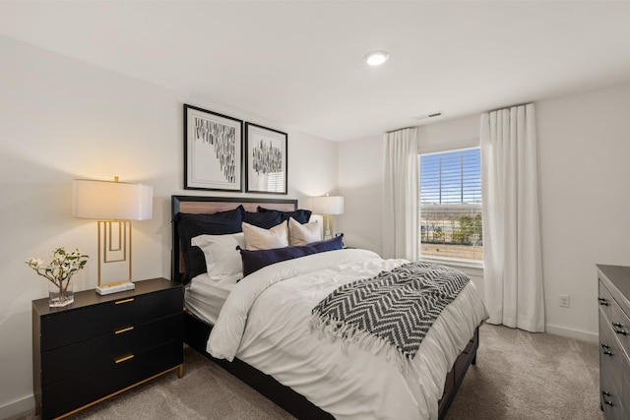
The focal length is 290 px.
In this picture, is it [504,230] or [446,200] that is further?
[446,200]

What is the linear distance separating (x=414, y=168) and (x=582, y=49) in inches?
80.0

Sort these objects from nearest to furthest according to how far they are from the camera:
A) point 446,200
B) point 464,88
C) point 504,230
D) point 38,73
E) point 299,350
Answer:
point 299,350 < point 38,73 < point 464,88 < point 504,230 < point 446,200

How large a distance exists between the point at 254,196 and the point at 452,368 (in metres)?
2.57

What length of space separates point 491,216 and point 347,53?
2.50 metres

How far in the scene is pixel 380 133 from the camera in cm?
427

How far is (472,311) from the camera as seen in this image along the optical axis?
208cm

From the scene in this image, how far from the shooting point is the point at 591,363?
241 cm

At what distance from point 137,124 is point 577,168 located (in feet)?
13.9

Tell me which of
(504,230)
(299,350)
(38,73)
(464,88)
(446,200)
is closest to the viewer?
(299,350)

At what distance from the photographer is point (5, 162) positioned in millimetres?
1872

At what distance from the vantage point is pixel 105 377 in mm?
1859

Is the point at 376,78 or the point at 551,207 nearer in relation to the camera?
the point at 376,78

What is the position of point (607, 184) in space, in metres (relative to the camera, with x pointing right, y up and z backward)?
(2.83, 0.25, -2.76)

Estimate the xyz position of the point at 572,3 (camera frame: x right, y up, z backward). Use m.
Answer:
(1.46, 1.18, -1.62)

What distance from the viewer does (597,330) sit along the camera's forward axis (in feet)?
9.26

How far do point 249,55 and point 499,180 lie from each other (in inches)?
116

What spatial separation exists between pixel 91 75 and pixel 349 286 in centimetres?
255

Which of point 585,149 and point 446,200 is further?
point 446,200

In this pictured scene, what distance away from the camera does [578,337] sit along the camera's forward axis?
2887mm

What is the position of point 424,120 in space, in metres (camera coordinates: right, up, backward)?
(1.41, 1.15, -3.67)

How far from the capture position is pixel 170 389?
210 centimetres

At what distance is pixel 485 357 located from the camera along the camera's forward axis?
8.31ft
